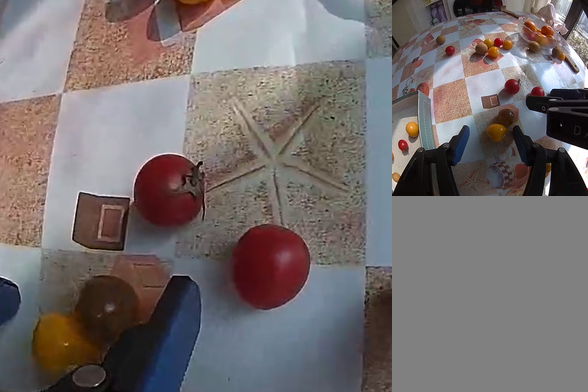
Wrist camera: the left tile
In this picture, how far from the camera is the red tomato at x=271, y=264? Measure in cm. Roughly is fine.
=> 12 cm.
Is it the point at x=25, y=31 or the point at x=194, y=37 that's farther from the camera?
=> The point at x=25, y=31.
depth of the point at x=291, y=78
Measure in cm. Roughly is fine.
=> 15 cm.
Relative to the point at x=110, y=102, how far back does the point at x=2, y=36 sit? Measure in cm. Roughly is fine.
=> 5 cm.
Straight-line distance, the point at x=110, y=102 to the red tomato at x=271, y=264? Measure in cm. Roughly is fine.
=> 10 cm.
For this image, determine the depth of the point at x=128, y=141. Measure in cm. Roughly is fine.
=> 17 cm.
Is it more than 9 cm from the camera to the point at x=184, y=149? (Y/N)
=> Y.
